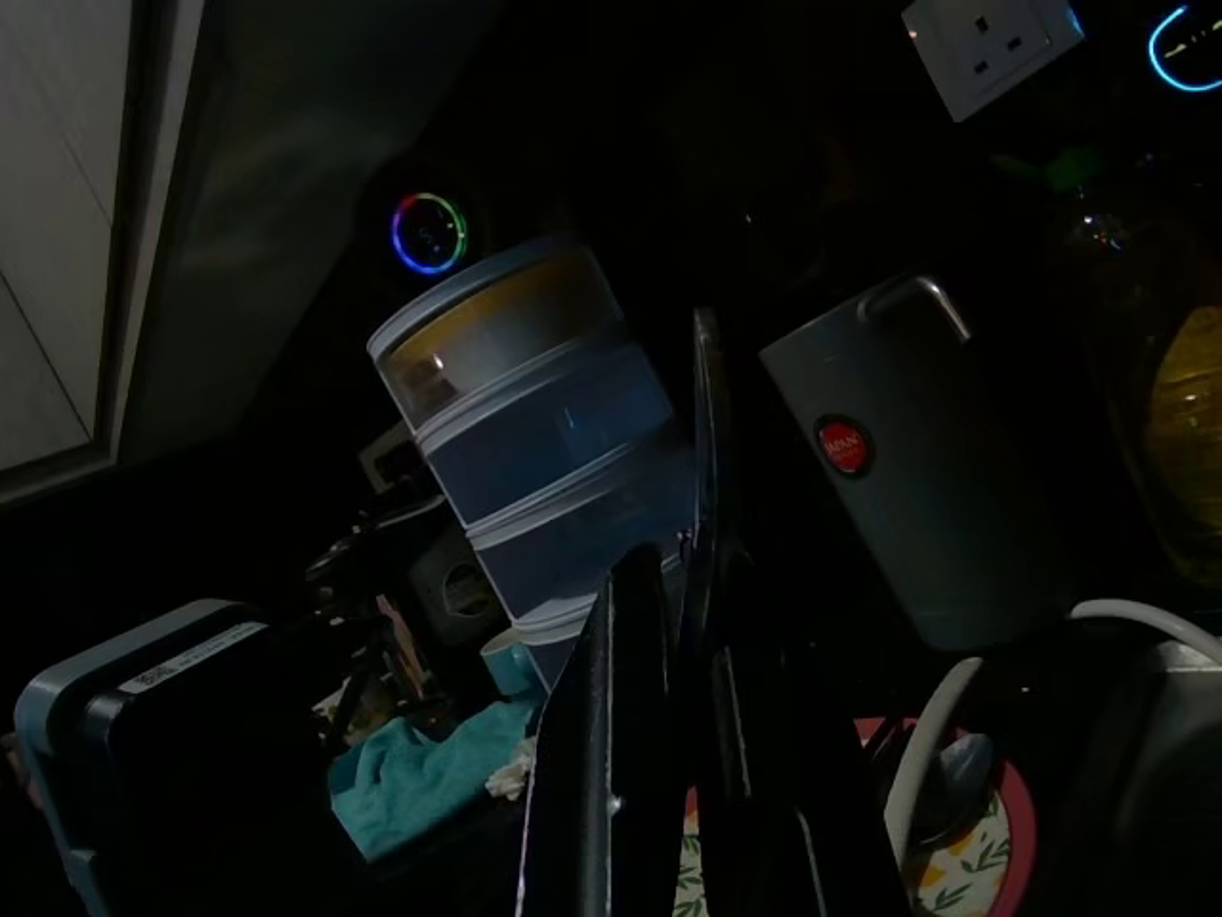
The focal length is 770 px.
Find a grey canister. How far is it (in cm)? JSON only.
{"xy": [875, 381], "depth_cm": 47.1}
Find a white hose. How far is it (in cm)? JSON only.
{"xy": [936, 717], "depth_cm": 39.8}
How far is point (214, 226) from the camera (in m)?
0.754
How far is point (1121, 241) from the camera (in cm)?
41.1
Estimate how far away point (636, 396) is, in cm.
68.3
